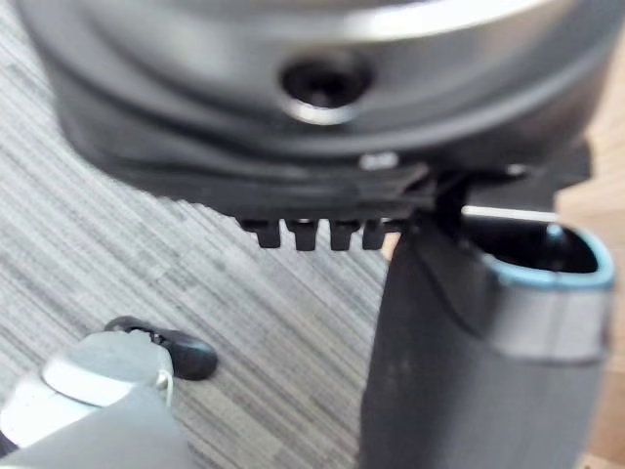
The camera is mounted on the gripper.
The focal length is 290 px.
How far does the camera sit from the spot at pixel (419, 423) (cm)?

6.0

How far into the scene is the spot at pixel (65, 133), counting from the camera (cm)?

6.5

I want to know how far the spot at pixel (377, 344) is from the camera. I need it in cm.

7.7

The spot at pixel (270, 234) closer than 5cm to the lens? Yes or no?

No

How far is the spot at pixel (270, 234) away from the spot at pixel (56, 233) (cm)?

57.5

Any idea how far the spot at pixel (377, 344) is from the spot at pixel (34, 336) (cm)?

62.3

